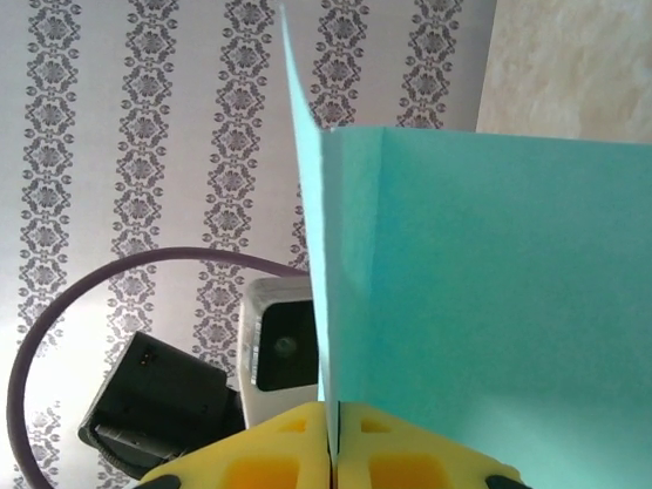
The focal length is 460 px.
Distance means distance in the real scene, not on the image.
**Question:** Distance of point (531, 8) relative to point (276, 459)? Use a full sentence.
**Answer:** From point (276, 459) to point (531, 8) it is 571 millimeters.

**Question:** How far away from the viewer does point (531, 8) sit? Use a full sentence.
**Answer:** Measured from the camera, point (531, 8) is 502 millimeters away.

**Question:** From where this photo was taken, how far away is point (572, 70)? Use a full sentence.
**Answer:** The distance between the lens and point (572, 70) is 401 millimeters.

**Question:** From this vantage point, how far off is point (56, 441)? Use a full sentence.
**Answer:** The depth of point (56, 441) is 750 millimeters.

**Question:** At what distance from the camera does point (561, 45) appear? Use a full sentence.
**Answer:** The range from the camera to point (561, 45) is 428 millimeters.

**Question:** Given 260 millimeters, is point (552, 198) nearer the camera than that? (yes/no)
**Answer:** Yes.

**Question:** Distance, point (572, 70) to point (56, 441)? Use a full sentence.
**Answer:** Point (572, 70) and point (56, 441) are 884 millimeters apart.

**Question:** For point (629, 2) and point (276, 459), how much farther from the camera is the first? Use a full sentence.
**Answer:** Along the optical axis, point (629, 2) lies beyond point (276, 459) by 264 millimeters.

